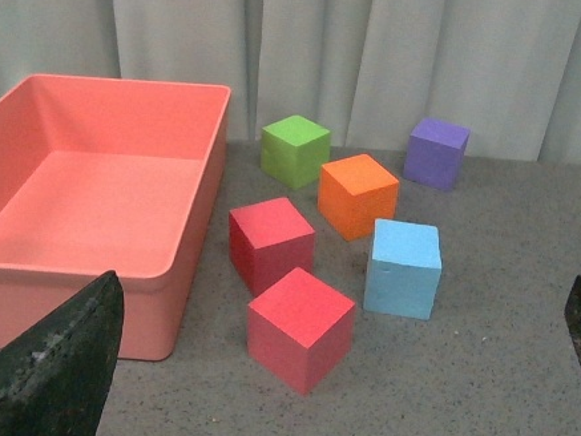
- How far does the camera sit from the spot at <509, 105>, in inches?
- 26.6 inches.
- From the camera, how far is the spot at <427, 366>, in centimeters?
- 43.7 centimeters.
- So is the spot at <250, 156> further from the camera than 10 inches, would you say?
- Yes.
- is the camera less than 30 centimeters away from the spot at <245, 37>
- No.
